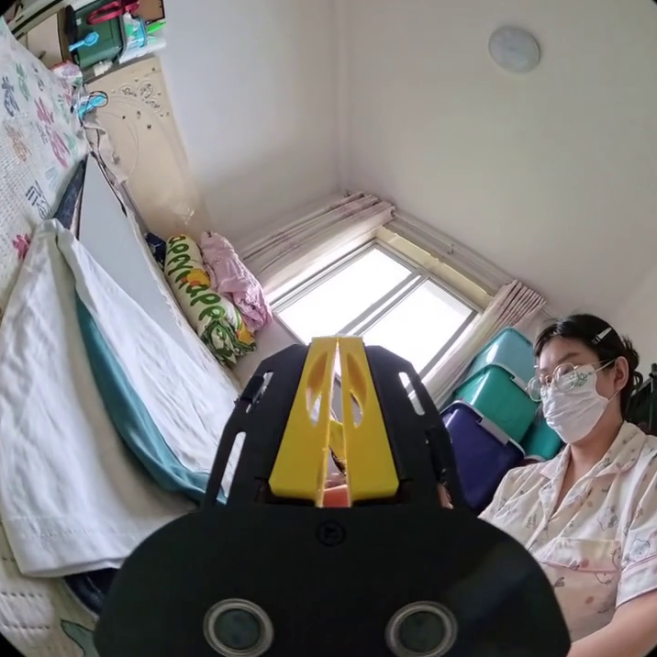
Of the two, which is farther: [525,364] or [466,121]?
[466,121]

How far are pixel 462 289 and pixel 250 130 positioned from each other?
3.817m

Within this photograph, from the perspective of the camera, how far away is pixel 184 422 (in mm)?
403

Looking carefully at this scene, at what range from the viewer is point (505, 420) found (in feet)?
4.865

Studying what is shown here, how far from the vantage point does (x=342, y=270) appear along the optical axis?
4.008 m

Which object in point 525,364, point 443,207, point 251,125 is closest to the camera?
point 525,364

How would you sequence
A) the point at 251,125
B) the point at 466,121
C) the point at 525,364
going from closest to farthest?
1. the point at 525,364
2. the point at 466,121
3. the point at 251,125

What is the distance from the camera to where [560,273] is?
2.463m

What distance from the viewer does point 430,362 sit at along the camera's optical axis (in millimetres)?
2998

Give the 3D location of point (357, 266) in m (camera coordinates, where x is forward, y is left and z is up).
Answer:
(4.044, -0.460, 0.991)

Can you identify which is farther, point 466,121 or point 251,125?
point 251,125

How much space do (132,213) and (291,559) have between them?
332.4 centimetres

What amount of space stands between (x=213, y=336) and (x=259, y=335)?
0.731 m

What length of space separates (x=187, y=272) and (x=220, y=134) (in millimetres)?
1923

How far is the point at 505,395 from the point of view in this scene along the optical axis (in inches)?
61.62

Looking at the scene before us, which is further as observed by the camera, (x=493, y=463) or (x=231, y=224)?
(x=231, y=224)

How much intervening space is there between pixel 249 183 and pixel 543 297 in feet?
14.956

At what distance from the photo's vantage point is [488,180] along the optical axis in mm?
2541

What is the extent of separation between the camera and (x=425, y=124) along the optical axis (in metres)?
2.649

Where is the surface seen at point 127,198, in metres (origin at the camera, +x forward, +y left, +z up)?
(2.142, 2.251, 1.441)

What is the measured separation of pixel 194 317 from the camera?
2.087 m

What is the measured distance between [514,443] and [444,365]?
116.8 centimetres

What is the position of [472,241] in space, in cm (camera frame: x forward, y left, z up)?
(338.6, -214.4, 130.9)
